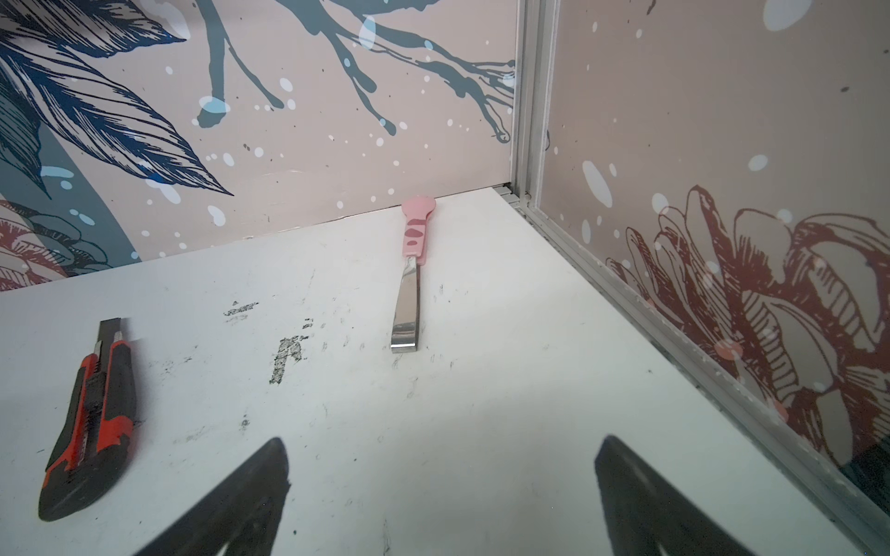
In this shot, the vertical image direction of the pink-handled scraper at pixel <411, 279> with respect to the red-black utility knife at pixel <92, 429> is up.
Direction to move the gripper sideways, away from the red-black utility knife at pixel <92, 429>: right.
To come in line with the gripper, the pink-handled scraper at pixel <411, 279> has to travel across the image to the right.
